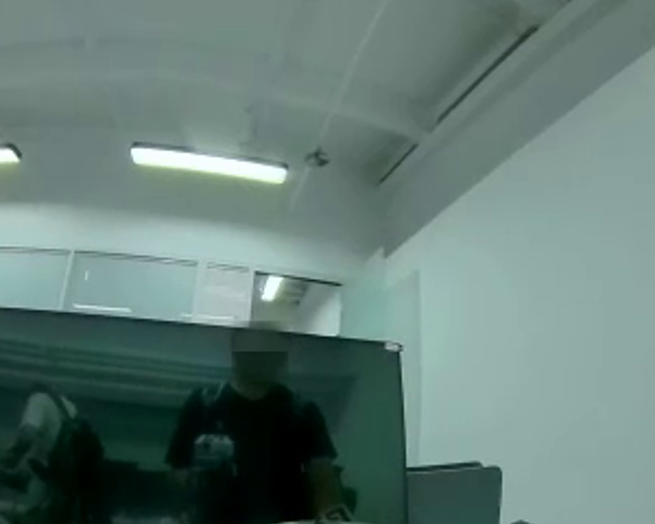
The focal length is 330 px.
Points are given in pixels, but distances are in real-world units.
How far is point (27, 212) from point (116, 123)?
1.408 meters

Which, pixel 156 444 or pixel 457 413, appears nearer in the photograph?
pixel 156 444

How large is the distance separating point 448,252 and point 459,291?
1.187 ft

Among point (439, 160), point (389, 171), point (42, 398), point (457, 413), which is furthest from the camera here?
point (389, 171)

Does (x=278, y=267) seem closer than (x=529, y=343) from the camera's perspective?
No

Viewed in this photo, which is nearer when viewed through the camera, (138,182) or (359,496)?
(359,496)

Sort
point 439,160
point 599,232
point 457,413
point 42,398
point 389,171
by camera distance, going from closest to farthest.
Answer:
point 42,398
point 599,232
point 457,413
point 439,160
point 389,171

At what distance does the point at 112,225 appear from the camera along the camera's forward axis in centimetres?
330.0

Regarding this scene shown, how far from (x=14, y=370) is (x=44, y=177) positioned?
4.236 meters

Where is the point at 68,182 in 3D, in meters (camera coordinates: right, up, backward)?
(-2.887, 1.086, -3.319)

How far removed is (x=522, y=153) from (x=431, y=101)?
176.5 centimetres

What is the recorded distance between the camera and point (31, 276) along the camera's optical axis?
284.8 cm

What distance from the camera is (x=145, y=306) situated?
3.084m

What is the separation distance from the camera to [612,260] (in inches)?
49.92

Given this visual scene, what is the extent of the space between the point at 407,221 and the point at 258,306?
1918mm

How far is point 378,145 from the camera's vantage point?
4065mm

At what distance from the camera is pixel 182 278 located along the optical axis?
10.867 ft

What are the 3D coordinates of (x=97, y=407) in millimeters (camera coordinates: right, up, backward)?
(-295, -166, -335)

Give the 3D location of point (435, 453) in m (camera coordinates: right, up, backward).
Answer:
(0.774, -1.280, -1.949)

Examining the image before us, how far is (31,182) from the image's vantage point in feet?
10.452

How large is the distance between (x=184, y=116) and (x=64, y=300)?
2.316m

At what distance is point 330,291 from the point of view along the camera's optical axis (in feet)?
12.923

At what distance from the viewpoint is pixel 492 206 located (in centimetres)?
212.9
